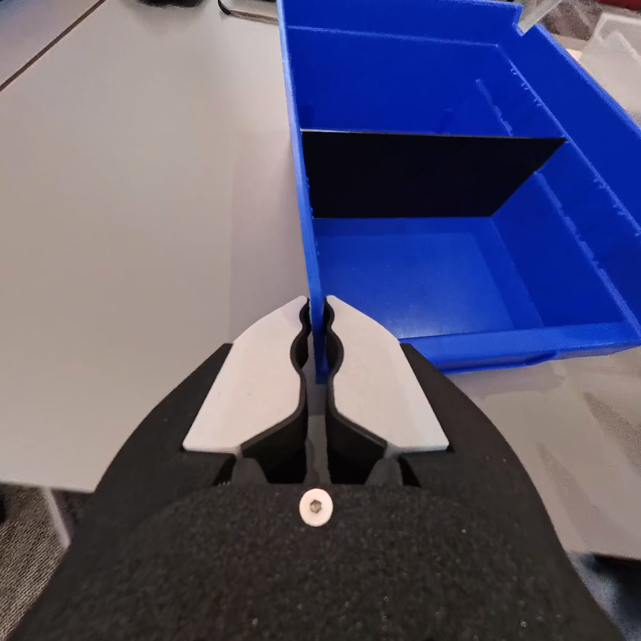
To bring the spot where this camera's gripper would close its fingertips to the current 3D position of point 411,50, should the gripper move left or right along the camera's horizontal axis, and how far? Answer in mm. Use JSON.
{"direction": "right", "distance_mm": 84}

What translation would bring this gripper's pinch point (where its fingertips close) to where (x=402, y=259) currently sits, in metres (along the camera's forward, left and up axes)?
(0.088, -0.072, 0.042)

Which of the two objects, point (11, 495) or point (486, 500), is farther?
point (11, 495)

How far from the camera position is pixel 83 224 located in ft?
0.712

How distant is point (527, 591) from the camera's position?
1.57 inches

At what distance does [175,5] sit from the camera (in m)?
0.382

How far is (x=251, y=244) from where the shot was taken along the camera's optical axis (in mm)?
225

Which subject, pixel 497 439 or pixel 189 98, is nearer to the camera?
pixel 497 439

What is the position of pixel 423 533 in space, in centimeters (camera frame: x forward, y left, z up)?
(4.6, -1.8, -3.6)

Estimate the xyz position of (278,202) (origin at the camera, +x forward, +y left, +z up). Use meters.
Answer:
(0.248, 0.038, 0.109)

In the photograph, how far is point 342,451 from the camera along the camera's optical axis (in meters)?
0.073

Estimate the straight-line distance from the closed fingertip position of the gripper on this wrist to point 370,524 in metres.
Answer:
0.107

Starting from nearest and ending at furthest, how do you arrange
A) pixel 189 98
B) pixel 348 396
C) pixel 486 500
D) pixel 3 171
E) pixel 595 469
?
1. pixel 486 500
2. pixel 348 396
3. pixel 595 469
4. pixel 3 171
5. pixel 189 98

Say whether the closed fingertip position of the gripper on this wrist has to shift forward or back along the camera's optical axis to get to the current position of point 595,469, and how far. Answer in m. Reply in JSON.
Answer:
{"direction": "forward", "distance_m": 0.033}

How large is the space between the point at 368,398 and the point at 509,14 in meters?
0.353

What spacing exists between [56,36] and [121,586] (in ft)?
1.881

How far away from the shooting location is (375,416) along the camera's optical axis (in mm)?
70

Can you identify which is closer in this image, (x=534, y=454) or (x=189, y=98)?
(x=534, y=454)

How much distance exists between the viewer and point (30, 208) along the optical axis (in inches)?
8.65

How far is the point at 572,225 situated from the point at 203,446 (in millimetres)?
263

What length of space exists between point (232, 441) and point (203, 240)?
199mm

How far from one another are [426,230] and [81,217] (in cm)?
29.3

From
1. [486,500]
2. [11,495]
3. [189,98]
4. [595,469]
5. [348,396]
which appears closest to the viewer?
[486,500]

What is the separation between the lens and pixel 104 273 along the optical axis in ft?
0.658

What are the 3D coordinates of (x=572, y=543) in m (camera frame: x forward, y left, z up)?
(0.157, -0.147, -0.130)

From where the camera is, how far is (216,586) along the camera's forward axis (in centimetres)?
4.0

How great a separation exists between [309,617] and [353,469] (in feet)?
0.428
